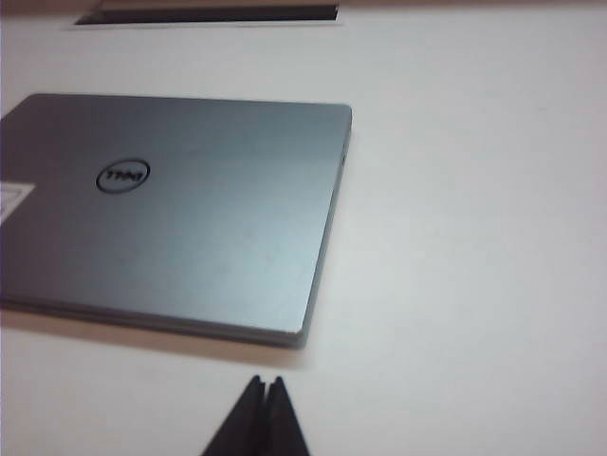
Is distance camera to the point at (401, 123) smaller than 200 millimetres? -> no
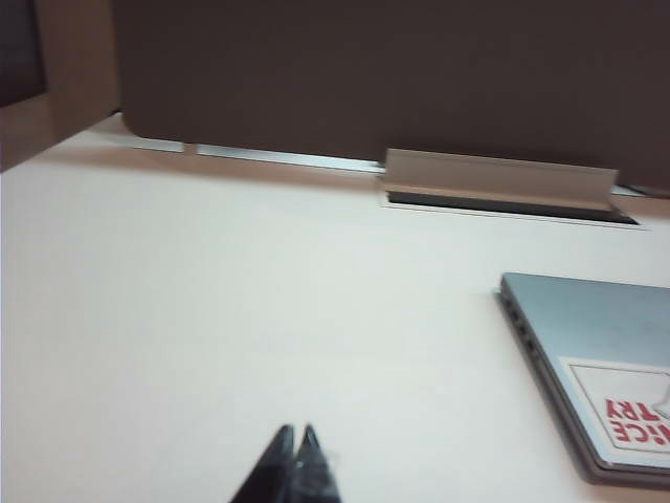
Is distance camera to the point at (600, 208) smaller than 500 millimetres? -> no
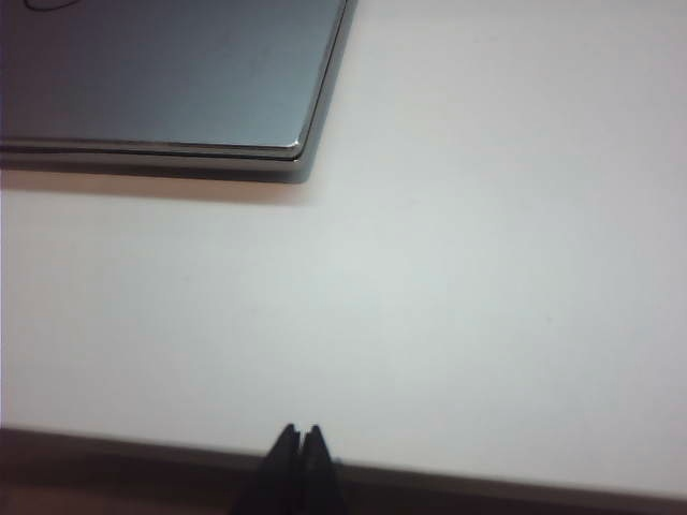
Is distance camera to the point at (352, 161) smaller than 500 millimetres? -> yes
